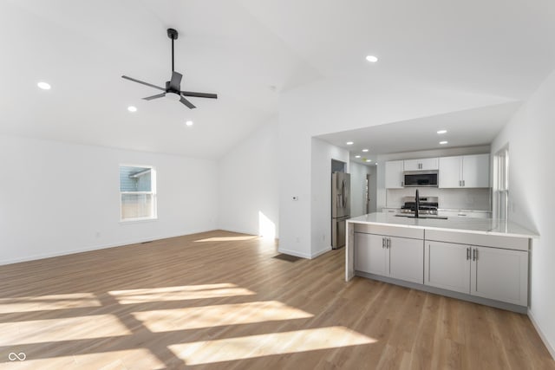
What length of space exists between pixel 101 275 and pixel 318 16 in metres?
4.86

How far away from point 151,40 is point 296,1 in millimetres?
2547

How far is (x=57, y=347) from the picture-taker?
219 cm

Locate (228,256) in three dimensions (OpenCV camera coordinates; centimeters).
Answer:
(-107, 155, 518)

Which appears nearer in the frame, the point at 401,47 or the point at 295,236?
the point at 401,47

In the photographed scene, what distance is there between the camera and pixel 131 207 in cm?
652

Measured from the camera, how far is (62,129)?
4.94 m

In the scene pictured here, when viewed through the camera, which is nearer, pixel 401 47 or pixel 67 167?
pixel 401 47

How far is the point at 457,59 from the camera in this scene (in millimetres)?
2053

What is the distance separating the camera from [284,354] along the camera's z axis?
207 cm

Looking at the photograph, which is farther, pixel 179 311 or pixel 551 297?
pixel 179 311

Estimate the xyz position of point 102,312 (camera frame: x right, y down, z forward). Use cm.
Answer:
(-207, 151, 282)

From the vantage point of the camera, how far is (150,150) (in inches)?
263

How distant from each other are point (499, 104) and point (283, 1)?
2721 mm

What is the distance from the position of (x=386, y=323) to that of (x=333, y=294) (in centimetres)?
81

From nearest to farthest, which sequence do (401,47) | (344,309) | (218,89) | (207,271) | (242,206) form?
(401,47) → (344,309) → (207,271) → (218,89) → (242,206)

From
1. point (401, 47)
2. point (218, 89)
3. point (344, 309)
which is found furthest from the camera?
point (218, 89)

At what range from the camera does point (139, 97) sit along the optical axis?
4750 mm

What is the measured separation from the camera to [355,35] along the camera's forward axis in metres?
2.01

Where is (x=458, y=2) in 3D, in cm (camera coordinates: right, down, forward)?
(104, -106, 137)

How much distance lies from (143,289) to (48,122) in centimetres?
393

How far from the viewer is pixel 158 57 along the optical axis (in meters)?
3.79

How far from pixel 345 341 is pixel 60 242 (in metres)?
6.21
